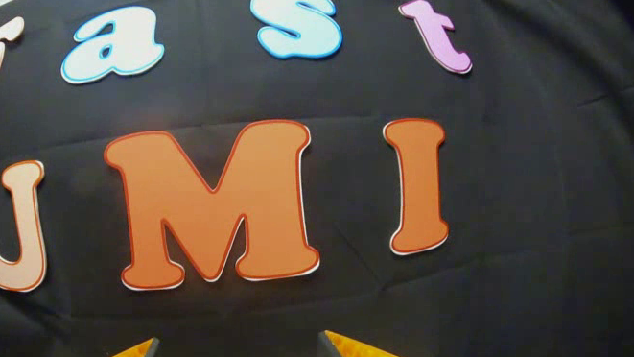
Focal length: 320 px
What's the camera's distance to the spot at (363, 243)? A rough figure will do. 0.52 metres.
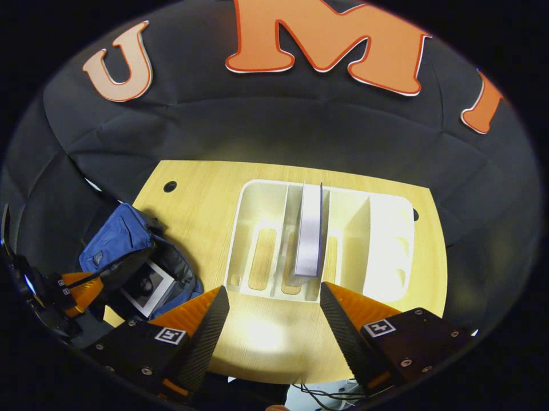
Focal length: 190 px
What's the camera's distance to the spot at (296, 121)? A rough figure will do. 0.37 metres.
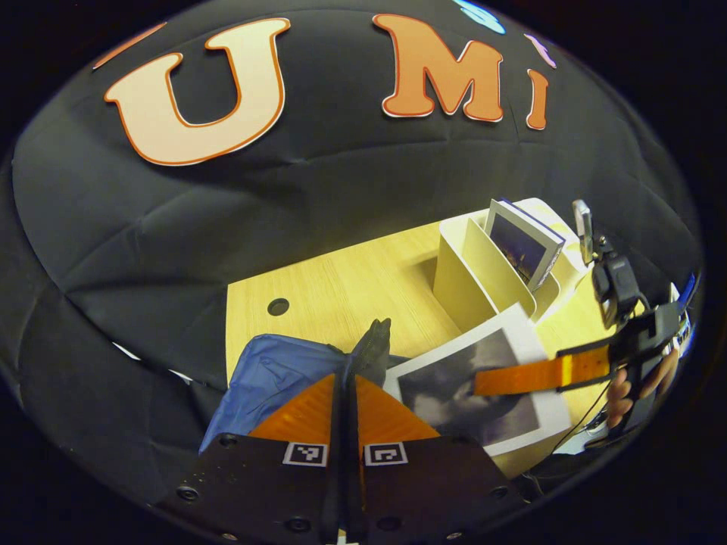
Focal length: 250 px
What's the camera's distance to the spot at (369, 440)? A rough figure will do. 0.07 metres.
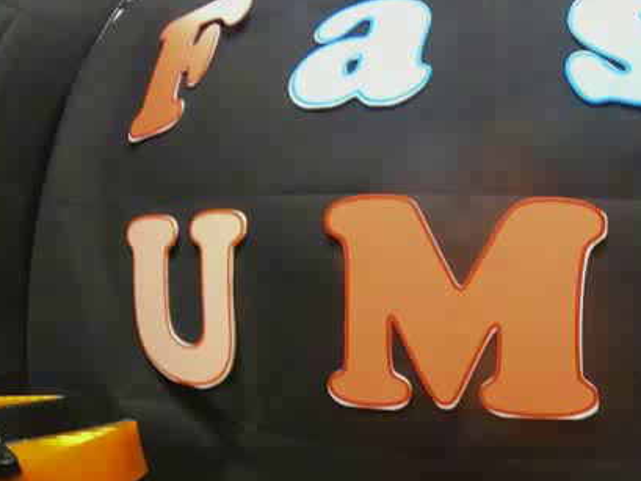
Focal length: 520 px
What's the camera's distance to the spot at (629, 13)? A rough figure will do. 0.51 metres.
